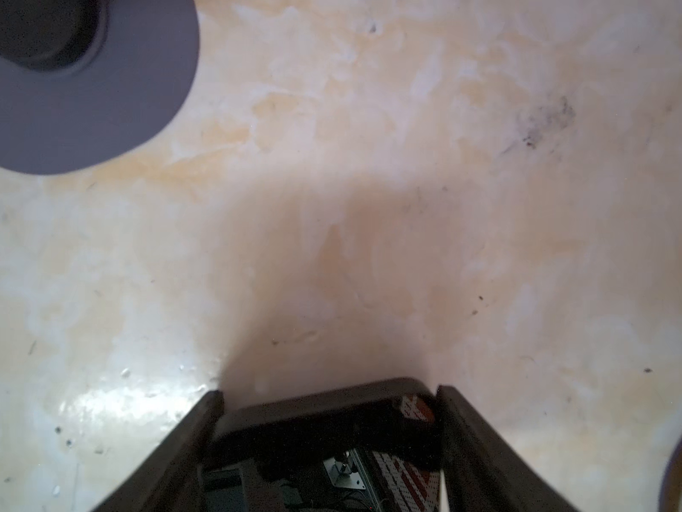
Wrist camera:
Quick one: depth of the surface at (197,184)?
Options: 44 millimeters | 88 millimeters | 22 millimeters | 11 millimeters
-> 88 millimeters
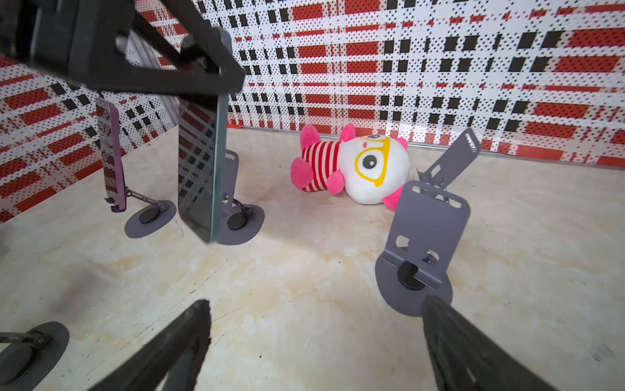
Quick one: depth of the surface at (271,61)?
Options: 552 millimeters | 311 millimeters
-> 552 millimeters
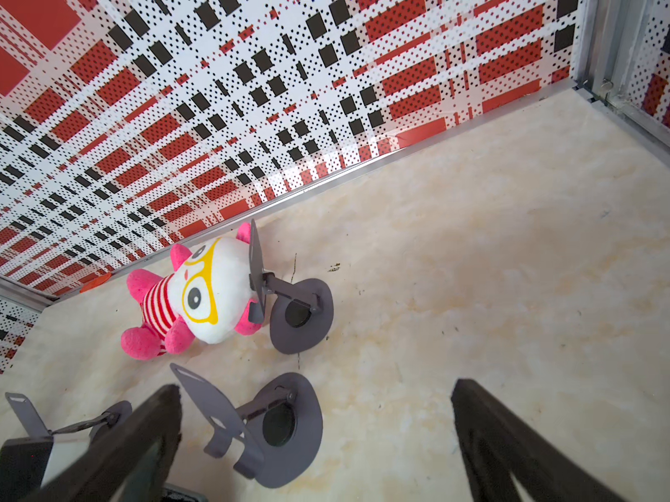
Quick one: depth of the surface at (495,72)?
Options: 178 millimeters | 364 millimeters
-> 364 millimeters
